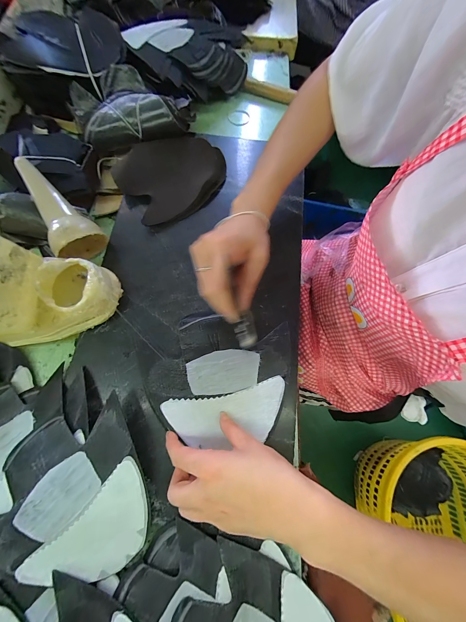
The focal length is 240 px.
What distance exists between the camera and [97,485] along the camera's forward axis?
249 millimetres

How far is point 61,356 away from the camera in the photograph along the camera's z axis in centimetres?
33.5

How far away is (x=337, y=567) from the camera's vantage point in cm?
16.8

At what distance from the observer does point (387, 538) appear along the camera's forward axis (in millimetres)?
174

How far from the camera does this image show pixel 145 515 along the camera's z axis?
9.96 inches

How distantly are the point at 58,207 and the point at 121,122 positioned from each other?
18.0 cm

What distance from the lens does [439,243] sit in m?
0.196

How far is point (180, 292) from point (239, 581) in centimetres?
33.1

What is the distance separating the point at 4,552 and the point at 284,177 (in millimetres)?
517

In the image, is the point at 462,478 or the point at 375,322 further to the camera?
the point at 462,478

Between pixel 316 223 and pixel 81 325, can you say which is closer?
pixel 81 325

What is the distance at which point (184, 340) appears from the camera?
313 mm

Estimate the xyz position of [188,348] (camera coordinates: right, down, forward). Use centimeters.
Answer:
(-5.8, 4.9, 31.0)

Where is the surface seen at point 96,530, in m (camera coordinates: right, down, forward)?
(-0.144, 0.231, 0.250)

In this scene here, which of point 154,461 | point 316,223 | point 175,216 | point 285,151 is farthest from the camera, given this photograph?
point 316,223

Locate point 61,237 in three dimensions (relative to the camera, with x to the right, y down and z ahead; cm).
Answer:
(-22.2, -9.4, 30.6)

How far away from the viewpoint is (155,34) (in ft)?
1.410

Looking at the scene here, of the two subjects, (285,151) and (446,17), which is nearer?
(446,17)

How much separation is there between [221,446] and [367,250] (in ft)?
0.846

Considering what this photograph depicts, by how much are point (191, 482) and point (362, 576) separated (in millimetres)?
144

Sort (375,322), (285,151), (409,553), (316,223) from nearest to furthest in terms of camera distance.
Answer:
(409,553)
(375,322)
(285,151)
(316,223)

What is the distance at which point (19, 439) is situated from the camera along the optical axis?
0.906 feet

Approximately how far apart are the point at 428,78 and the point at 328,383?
1.237 ft
